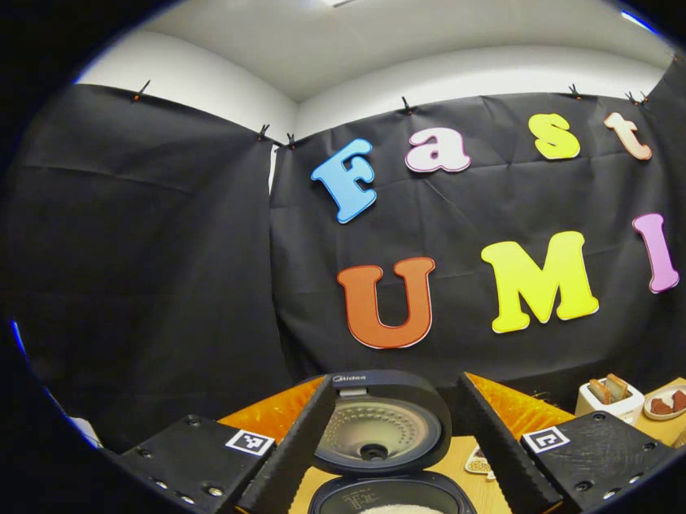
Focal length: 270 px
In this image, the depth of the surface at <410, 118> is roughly 36 in.
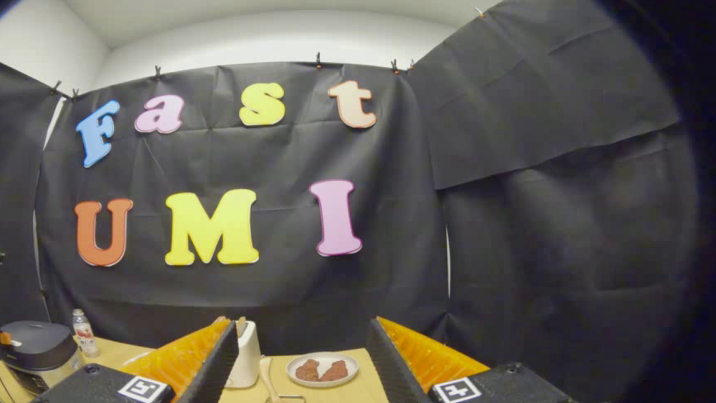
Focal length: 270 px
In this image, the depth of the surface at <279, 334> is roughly 33 in.
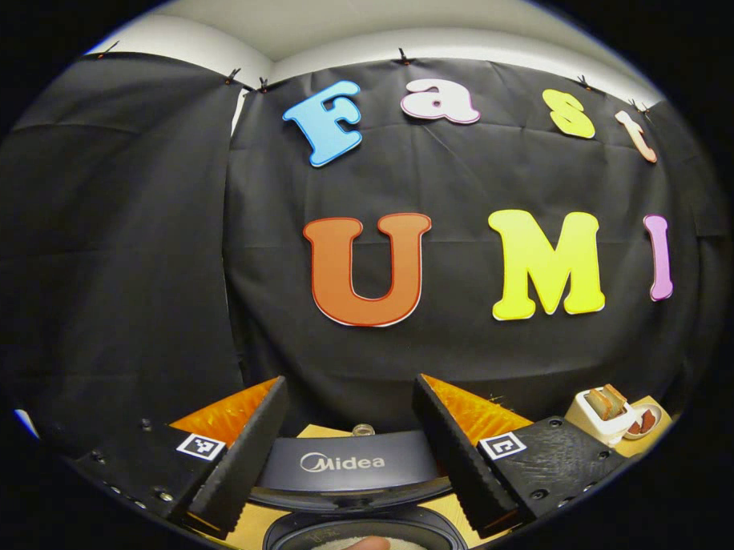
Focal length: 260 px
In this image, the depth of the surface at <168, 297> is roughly 20 in.
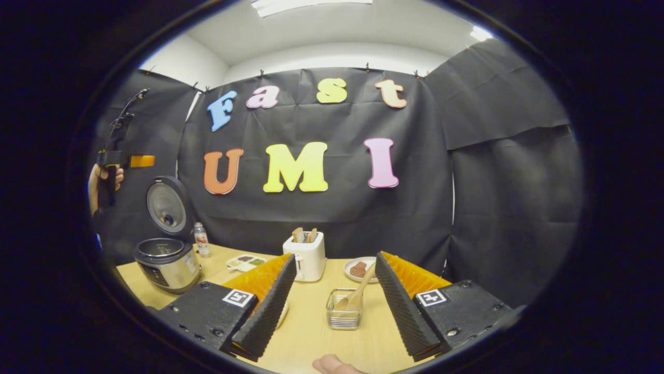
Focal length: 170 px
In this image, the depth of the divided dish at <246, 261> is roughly 24 in.
